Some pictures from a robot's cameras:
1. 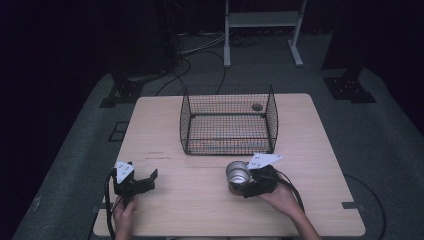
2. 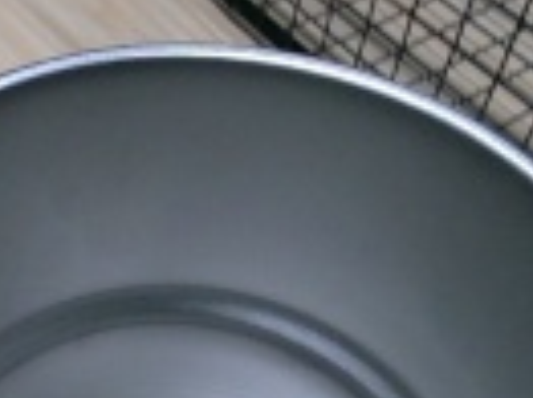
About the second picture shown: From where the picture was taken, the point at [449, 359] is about 9.5 cm away.
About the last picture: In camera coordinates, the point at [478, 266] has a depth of 9.0 cm.
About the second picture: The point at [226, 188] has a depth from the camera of 9.9 cm.
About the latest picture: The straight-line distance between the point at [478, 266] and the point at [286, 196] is 2.1 cm.
